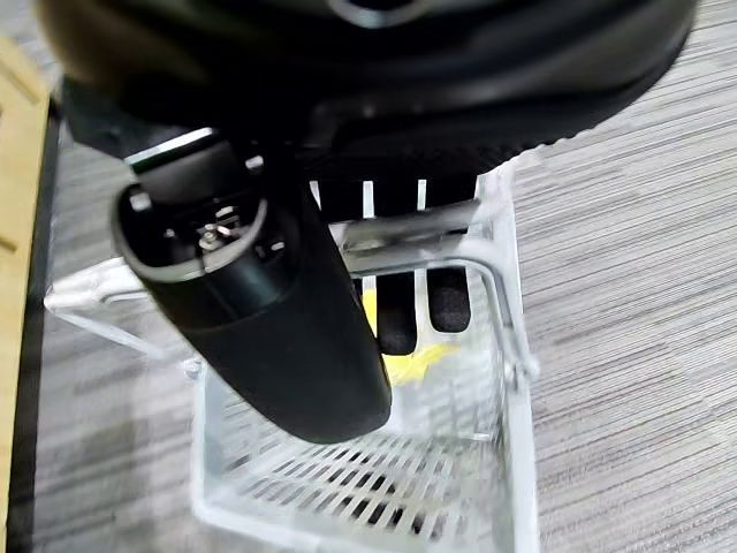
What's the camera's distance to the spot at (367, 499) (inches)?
11.1 in, roughly.
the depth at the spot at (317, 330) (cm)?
Somewhere near 6.5 cm.
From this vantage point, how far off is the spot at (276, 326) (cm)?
Depth: 6.0 cm.
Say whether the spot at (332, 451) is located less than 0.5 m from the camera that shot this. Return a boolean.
True
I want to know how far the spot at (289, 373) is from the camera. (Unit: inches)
Approximately 2.7 in.
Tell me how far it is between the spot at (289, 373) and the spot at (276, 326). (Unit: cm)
Around 1.3 cm.
